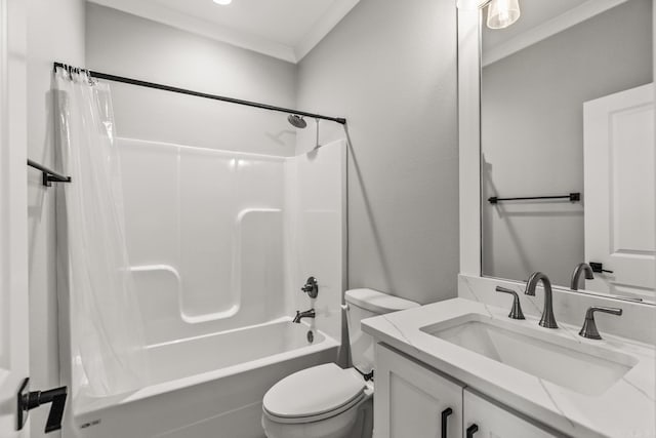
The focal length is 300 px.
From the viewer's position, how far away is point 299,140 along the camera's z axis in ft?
8.75

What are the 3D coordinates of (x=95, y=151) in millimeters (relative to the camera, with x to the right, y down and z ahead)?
(-1054, -307, 1380)

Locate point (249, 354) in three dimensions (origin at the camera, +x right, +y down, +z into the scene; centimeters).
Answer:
(-60, 103, 231)

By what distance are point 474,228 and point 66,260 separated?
174 cm

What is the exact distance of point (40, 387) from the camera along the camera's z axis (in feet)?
3.51

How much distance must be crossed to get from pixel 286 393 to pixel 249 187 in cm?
160

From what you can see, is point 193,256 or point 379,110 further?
point 193,256

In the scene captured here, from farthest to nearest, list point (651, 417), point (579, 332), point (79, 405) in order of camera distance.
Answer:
1. point (79, 405)
2. point (579, 332)
3. point (651, 417)

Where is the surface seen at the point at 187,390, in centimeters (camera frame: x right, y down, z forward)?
(-66, 81, 143)

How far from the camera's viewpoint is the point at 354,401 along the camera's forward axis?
1355mm

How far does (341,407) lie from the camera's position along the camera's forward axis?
130cm

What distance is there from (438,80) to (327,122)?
0.99 m

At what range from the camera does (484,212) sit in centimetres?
128

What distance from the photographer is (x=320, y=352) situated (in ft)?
5.93

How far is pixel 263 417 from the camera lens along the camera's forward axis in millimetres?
1295

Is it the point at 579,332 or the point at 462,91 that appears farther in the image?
the point at 462,91

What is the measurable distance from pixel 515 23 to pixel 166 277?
2430mm

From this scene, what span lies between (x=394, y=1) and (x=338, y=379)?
78.6 inches

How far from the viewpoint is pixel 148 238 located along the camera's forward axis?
2113mm

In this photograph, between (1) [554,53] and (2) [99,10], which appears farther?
(2) [99,10]

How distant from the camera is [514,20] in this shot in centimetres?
119

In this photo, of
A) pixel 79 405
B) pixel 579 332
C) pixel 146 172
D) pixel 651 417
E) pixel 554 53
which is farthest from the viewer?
pixel 146 172

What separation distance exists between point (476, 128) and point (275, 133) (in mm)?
1779
